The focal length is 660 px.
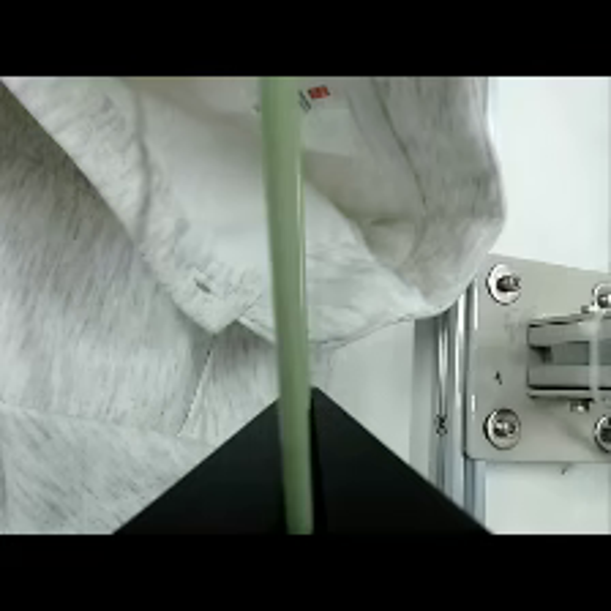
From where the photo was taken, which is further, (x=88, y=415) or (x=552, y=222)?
(x=552, y=222)

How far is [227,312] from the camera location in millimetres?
212

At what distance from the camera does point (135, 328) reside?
0.731 ft

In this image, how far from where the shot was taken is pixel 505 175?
0.324m

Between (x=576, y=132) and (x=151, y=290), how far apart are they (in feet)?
0.817

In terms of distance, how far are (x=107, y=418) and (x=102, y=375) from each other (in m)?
0.014

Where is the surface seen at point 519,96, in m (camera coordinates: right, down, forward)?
(0.119, -0.111, 0.332)

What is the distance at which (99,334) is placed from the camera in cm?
21.6

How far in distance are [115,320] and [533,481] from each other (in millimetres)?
218

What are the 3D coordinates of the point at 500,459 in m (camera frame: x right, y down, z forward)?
(0.097, 0.065, 0.295)

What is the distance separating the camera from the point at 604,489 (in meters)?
0.338

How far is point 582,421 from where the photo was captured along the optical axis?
0.317 m

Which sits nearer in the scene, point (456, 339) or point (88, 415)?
point (88, 415)

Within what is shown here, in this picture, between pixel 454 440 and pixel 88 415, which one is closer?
pixel 88 415

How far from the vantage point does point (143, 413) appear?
21.9cm

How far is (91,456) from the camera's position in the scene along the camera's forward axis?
0.203 meters

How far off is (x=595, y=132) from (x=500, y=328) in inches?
5.31

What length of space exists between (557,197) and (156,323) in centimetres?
22.4

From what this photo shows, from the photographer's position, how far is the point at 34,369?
0.665ft

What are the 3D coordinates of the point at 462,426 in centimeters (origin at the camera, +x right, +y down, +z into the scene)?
(8.0, 5.0, 29.4)

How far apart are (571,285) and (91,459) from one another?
0.238 meters
